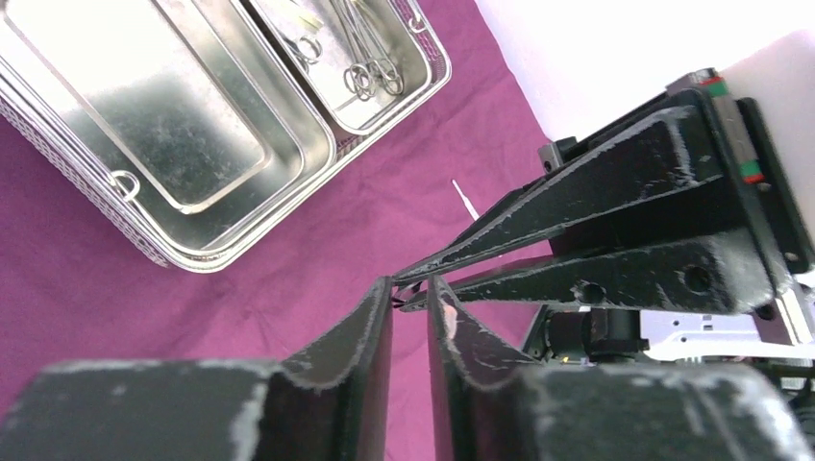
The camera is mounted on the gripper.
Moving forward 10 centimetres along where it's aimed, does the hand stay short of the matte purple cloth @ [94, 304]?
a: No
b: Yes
a
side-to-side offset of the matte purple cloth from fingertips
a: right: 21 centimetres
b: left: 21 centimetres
b
